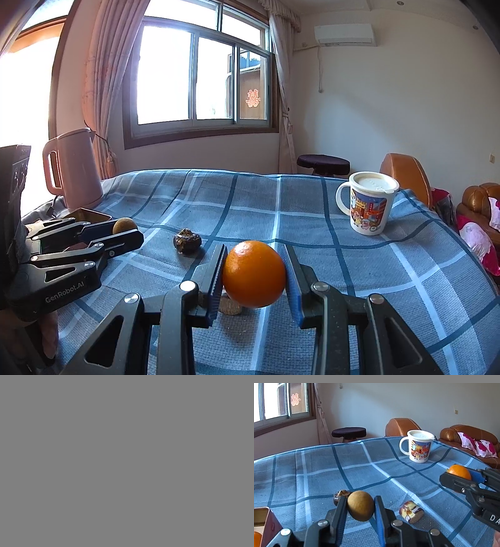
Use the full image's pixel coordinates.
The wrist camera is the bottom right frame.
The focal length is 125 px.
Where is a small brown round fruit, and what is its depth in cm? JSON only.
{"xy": [361, 506], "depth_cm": 10.3}
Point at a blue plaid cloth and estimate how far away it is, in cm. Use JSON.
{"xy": [323, 475], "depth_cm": 33.1}
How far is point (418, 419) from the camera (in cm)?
218.1
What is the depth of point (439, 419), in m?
2.087
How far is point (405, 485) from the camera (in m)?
0.278
